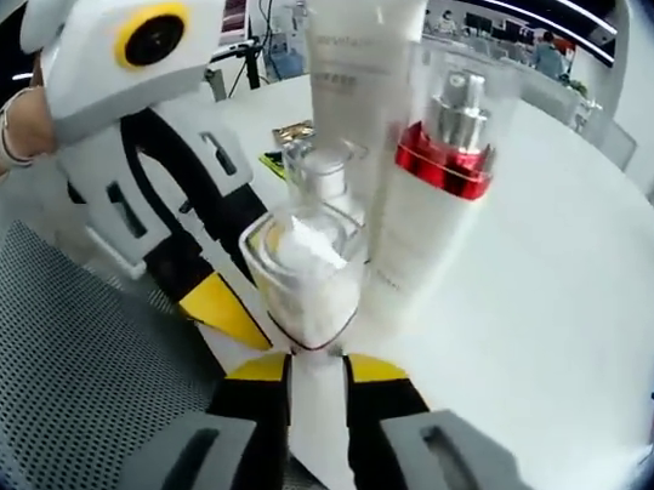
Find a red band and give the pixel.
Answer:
(442, 158)

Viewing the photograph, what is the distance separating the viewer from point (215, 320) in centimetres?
9.1

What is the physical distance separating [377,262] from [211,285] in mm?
86

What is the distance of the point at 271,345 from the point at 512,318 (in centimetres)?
18.7

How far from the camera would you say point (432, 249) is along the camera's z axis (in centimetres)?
10.2

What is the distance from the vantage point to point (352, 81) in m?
0.089

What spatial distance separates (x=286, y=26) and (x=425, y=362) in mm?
3927

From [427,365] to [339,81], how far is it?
17.3cm

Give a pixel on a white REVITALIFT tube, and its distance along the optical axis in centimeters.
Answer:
(359, 61), 8.1 centimeters

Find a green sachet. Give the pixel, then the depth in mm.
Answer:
[274, 164], 302 mm

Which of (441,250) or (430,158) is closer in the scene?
(430,158)

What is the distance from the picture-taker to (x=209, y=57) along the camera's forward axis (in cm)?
8.0

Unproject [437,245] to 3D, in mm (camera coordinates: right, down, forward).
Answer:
(46, 0, 99)

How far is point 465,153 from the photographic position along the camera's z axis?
0.073 m

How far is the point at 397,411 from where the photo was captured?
0.062 m

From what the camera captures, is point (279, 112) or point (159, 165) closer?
point (159, 165)

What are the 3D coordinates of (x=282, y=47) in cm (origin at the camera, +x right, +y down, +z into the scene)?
(-60.4, -277.0, 276.5)

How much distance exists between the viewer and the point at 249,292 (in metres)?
0.189

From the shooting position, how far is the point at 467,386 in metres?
0.136

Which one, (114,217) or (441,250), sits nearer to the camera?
(114,217)
